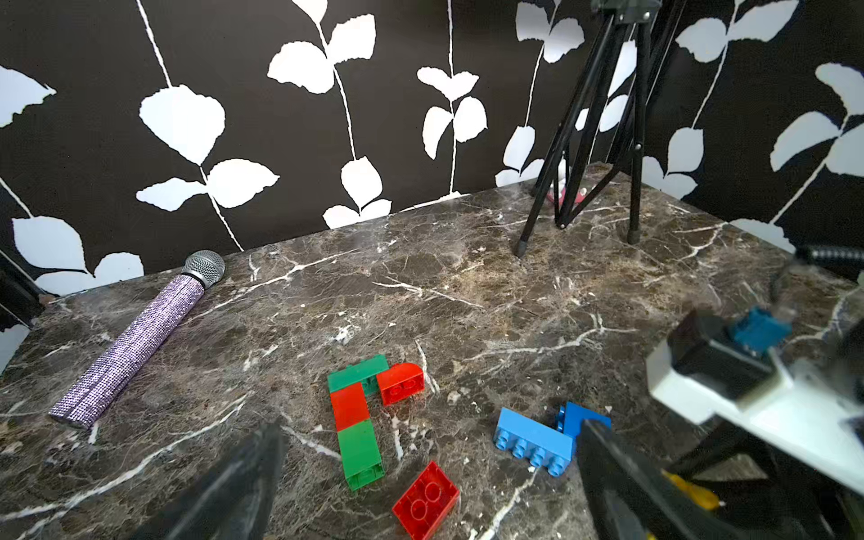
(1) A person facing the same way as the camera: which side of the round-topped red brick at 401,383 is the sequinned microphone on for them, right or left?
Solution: left
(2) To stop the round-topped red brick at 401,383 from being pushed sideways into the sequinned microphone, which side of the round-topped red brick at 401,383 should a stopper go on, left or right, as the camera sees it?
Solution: left
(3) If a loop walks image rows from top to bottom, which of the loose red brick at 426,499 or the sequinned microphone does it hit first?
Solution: the sequinned microphone
